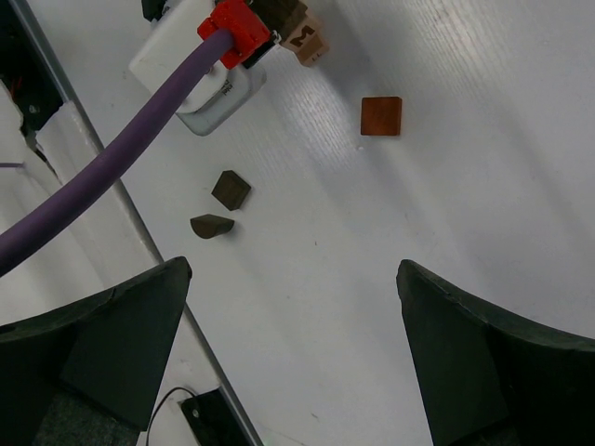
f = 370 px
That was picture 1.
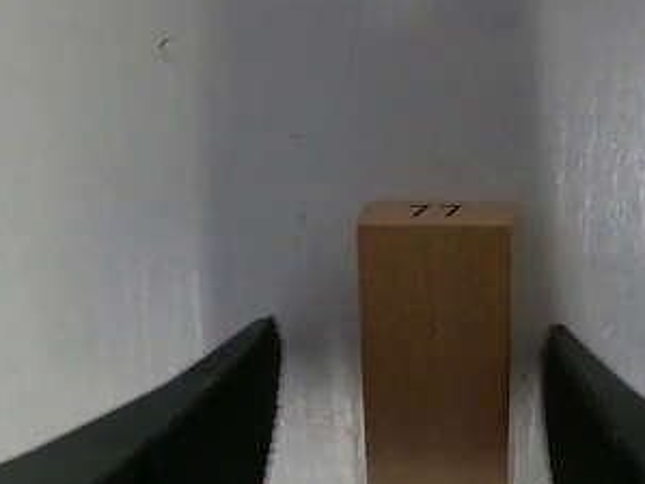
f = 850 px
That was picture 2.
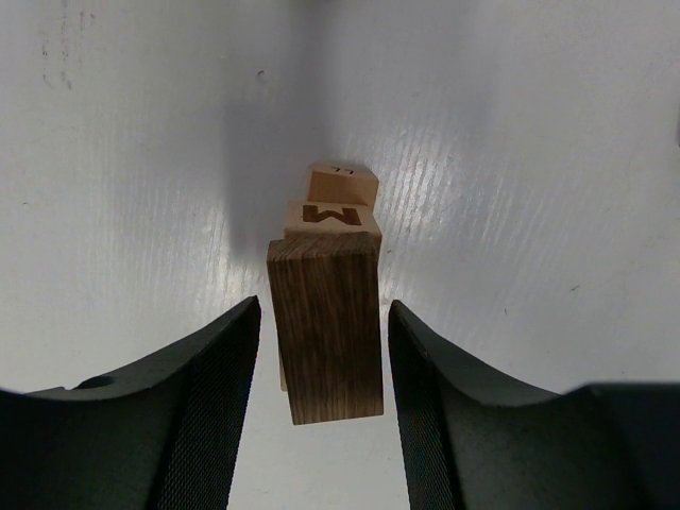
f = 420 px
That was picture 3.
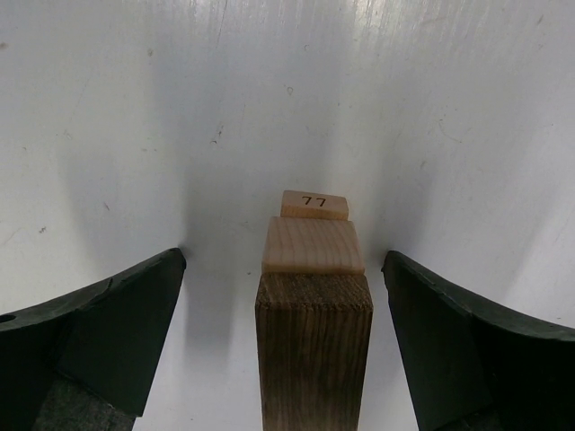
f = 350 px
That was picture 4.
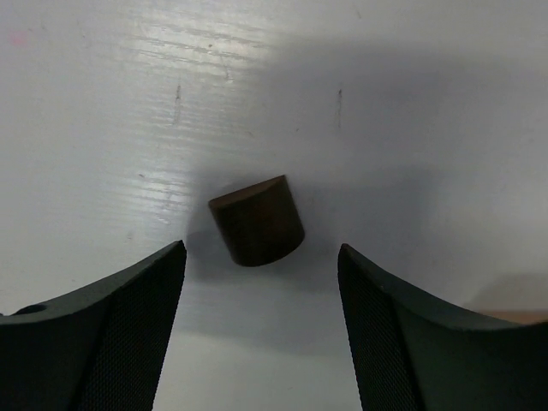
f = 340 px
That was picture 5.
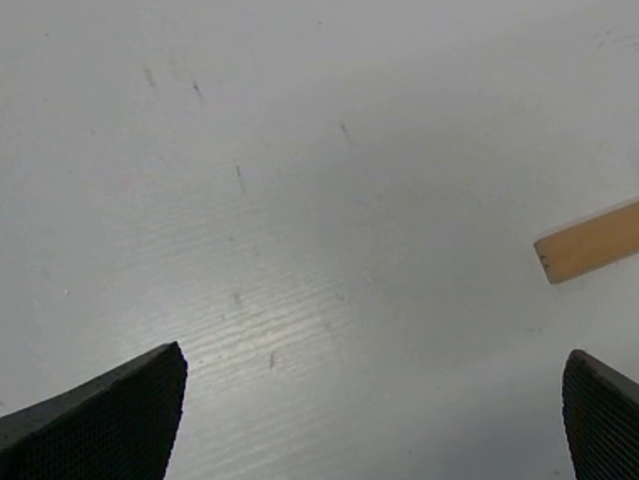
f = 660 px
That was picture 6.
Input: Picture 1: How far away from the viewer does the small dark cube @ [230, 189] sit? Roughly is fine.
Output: 36 centimeters or so.
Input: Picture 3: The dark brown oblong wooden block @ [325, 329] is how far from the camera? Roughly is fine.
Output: Approximately 12 centimeters.
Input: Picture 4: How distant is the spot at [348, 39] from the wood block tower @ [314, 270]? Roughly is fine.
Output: I'd say 7 centimeters.
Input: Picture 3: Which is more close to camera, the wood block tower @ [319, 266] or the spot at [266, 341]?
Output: The wood block tower @ [319, 266], by the look of it.
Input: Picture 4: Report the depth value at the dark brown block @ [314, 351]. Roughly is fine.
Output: Estimated at 9 centimeters.
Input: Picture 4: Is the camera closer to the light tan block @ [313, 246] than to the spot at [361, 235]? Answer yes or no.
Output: Yes.
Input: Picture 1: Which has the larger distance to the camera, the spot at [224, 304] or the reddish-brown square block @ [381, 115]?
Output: The spot at [224, 304], it's more distant.
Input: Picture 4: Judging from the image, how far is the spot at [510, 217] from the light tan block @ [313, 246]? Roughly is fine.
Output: roughly 9 centimeters
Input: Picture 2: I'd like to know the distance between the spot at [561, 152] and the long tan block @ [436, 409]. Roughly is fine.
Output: Approximately 5 centimeters.
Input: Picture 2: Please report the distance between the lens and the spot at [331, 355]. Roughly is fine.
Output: Approximately 16 centimeters.
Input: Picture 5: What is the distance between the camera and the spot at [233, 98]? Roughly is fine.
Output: That's 13 centimeters.
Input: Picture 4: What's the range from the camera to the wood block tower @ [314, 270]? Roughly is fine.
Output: Estimated at 10 centimeters.
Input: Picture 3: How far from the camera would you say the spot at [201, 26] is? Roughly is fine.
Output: That's 14 centimeters.
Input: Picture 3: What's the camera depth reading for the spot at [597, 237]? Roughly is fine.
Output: Depth: 18 centimeters.
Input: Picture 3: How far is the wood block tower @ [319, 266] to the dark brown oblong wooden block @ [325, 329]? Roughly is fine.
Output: Approximately 2 centimeters.
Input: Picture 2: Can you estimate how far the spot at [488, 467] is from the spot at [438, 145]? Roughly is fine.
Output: Just about 6 centimeters.
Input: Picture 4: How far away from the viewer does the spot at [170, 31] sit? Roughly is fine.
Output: Approximately 11 centimeters.
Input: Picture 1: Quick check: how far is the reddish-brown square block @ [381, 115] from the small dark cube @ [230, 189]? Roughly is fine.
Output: Straight line: 16 centimeters.
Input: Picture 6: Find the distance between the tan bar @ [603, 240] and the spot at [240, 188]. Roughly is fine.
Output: 20 centimeters or so.
